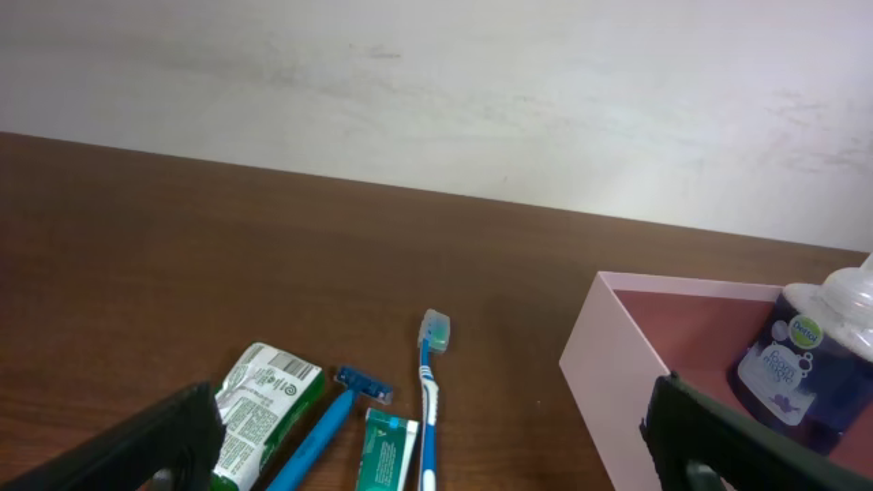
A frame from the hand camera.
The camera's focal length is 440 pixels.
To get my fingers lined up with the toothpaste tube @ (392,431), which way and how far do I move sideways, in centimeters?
I'd say 2.8 centimeters to the left.
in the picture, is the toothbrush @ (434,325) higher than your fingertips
Yes.
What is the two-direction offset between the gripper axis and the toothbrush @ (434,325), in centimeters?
The alignment correction needed for the toothbrush @ (434,325) in the tool frame is 0.3 centimeters to the left and 14.4 centimeters down.
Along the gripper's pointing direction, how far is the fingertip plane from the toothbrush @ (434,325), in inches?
Approximately 8.8 inches.
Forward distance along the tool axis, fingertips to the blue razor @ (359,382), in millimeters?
Approximately 158 millimeters.
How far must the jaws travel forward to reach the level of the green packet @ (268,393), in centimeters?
I'd say 12.0 centimeters.
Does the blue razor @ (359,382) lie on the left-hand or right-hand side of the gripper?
I'm going with left.
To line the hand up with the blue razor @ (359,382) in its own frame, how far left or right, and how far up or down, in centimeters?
Aligning the claw with the blue razor @ (359,382) in the end effector's frame takes 5.3 centimeters to the left and 14.3 centimeters down.
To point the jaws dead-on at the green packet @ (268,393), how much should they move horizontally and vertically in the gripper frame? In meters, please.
It's 0.097 meters to the left and 0.116 meters down.
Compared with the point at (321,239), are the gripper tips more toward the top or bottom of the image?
The gripper tips are nearer the bottom of the image than the point at (321,239).
